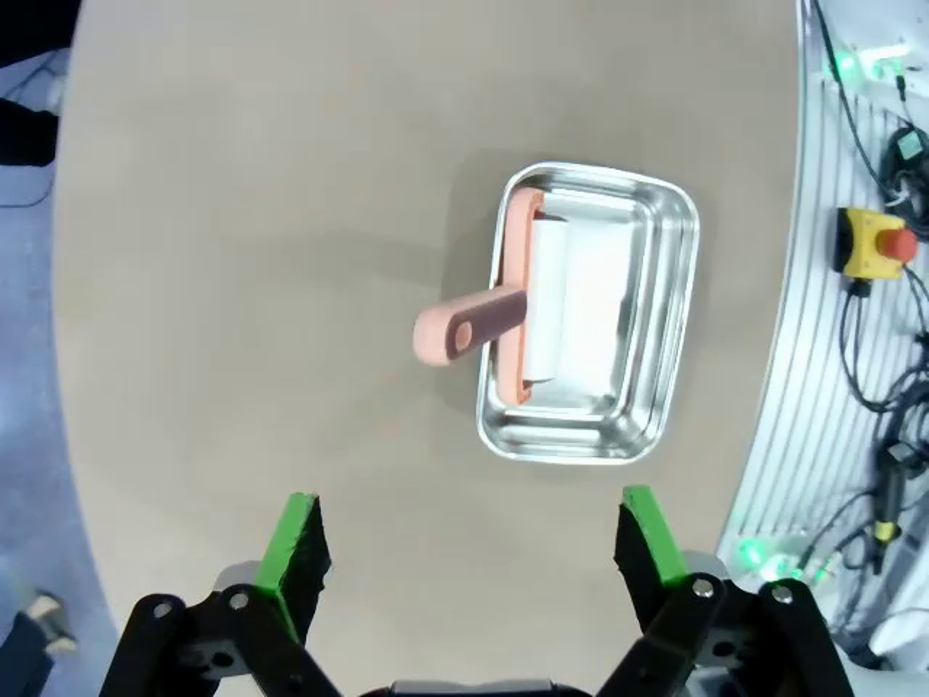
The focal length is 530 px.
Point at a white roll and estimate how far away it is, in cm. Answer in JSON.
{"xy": [549, 233], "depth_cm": 30.9}
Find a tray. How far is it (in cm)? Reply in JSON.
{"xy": [601, 413], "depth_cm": 38.4}
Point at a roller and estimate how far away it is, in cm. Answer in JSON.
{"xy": [517, 315], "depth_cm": 28.9}
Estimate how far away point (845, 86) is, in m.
0.459
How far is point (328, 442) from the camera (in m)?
0.385
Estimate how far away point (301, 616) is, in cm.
10.8
